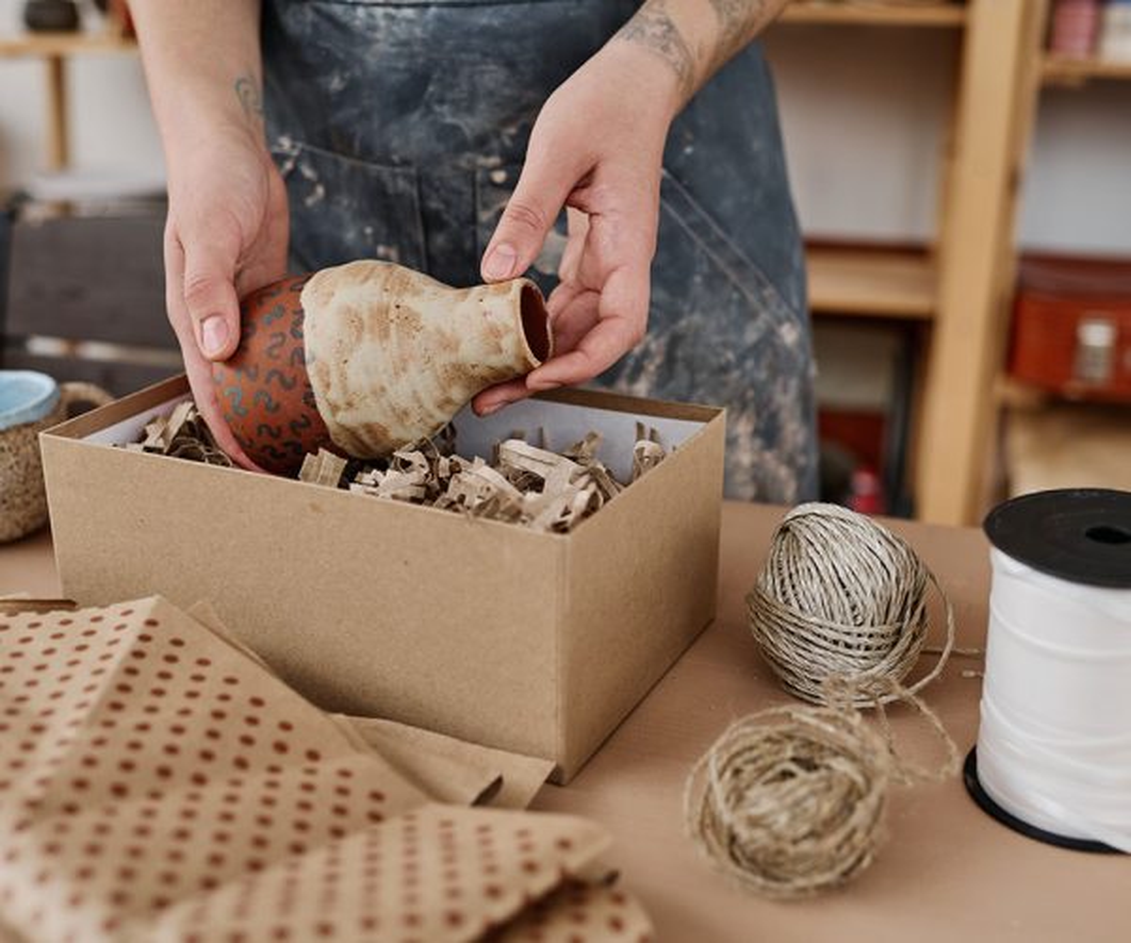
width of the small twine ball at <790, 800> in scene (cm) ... 7.2
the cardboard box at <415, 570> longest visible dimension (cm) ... 28.4
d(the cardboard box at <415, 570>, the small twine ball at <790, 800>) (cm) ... 18.6
